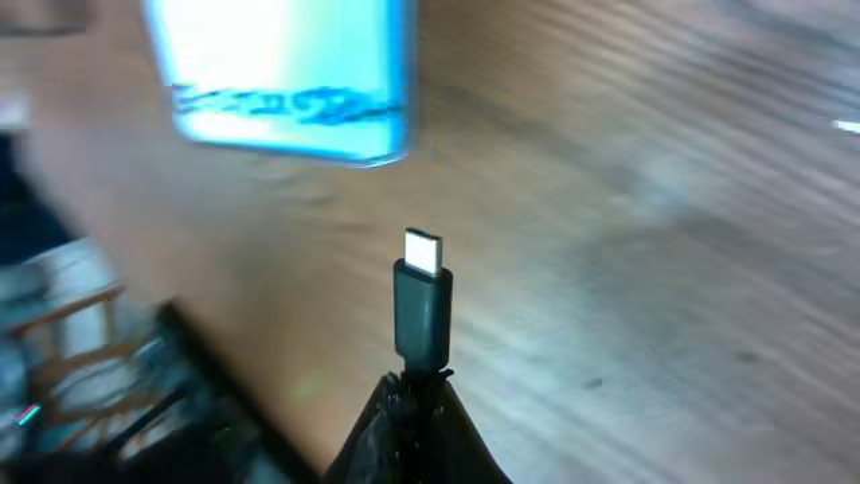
gripper pushed 2 cm where it points... still short of the phone at x=288, y=73? Return a boolean.
Answer: true
Does the direction the gripper faces take it within 3 cm of the phone at x=288, y=73? Return a boolean.
Answer: false
